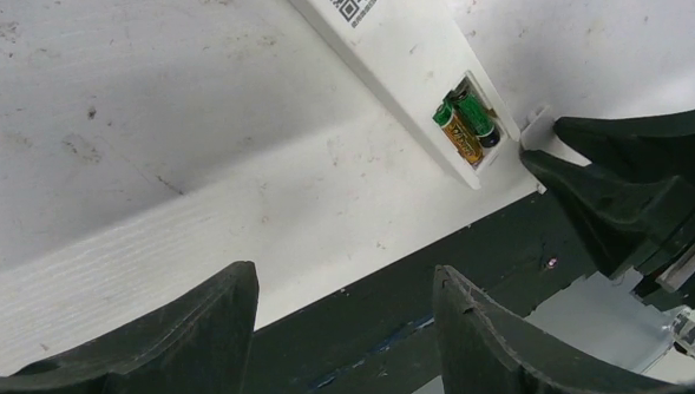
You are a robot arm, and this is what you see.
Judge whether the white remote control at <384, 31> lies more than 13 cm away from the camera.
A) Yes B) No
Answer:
A)
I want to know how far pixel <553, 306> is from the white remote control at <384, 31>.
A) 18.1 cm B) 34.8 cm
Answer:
B)
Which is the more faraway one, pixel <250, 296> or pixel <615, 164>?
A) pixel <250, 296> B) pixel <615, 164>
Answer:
B)
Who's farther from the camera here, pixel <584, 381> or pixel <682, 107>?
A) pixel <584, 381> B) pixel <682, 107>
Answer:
B)
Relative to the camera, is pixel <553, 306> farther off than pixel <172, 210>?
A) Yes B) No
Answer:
A)
